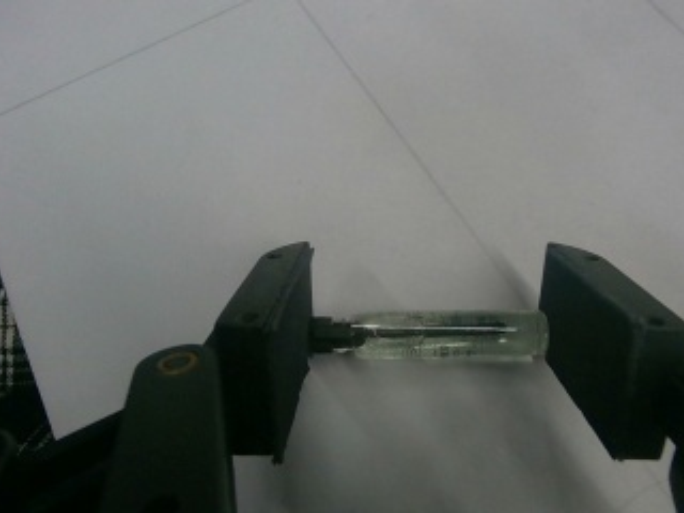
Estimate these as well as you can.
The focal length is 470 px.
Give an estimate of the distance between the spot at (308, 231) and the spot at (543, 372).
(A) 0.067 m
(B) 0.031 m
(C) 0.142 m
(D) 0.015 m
(A) 0.067 m
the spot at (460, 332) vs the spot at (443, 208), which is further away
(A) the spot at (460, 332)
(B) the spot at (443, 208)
(B) the spot at (443, 208)
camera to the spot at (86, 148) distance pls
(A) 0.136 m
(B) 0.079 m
(A) 0.136 m
